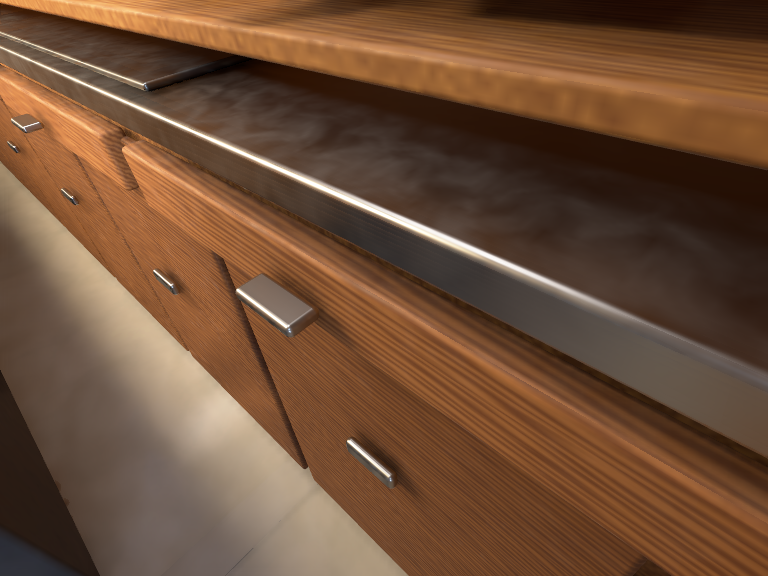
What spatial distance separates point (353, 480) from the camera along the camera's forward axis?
107.2 cm

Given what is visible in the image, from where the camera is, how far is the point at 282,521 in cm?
142.8

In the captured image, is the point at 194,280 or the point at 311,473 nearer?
the point at 194,280

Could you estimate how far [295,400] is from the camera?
104.5 cm

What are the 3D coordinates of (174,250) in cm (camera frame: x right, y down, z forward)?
(-51.4, -9.2, 108.0)

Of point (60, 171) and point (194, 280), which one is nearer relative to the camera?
point (194, 280)

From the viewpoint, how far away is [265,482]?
1.525 metres

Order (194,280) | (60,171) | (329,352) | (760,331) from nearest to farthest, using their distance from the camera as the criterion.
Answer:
(760,331) → (329,352) → (194,280) → (60,171)

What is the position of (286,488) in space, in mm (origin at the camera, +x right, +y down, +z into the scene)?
(-333, 685, 1503)

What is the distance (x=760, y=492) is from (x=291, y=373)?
0.794 m

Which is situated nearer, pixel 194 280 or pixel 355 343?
pixel 355 343

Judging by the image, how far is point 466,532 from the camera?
2.364ft

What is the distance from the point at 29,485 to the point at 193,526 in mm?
484

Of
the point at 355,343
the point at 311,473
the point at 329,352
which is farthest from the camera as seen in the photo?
the point at 311,473

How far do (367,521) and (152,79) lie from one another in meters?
1.150

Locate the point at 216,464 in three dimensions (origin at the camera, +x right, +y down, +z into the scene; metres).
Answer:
(-0.607, 0.640, 1.594)

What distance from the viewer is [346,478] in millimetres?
1112

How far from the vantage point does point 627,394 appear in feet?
1.126

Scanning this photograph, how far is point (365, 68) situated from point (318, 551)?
4.556 feet

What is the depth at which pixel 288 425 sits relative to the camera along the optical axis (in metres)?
1.304

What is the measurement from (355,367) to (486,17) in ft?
1.576

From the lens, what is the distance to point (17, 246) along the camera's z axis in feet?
9.274

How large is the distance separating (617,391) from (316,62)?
44.0 cm
